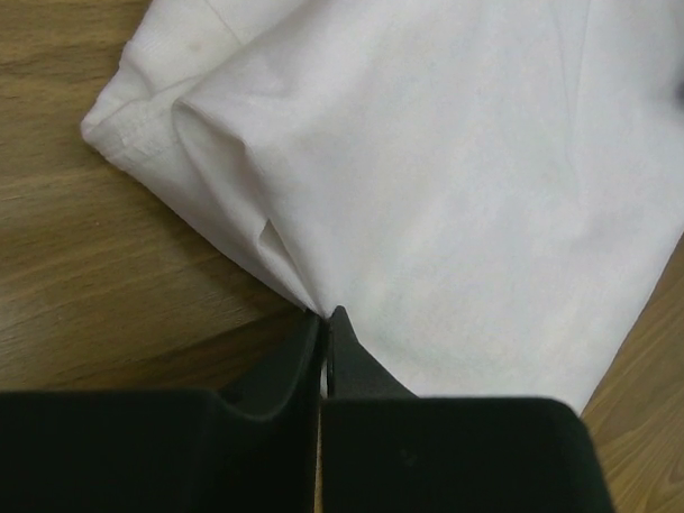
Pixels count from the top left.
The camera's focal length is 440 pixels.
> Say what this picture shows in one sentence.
A dark gripper is at the edge of a white piece of fabric lying on a brown wood-grain surface.
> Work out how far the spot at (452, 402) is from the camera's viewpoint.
approximately 3.3 cm
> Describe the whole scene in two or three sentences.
A white piece of fabric lies across a brown wood-grain surface, with folds toward the upper left. Two dark gripper fingers reach in from the bottom, and their tips meet at the edge of the fabric.
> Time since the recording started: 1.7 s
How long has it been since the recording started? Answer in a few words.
1.7 seconds
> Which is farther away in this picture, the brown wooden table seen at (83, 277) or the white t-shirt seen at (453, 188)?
the white t-shirt
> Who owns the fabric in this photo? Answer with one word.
Unknown
